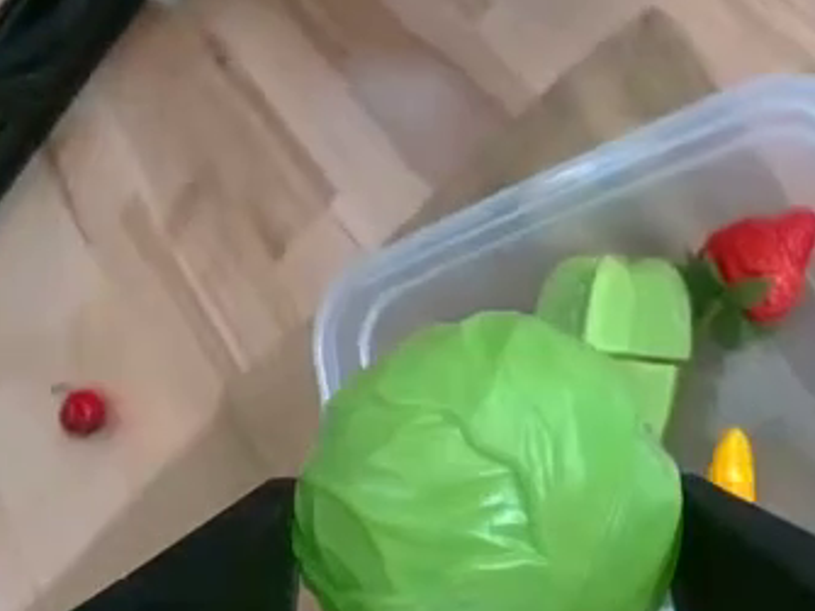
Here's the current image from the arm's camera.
required TCP move to reach the strawberry at (750, 264) = right by 3.3 in, up by 0.3 in, forward by 5.0 in
required TCP move to reach the round green cabbage = left by 0.1 in, up by 0.5 in, back by 0.7 in
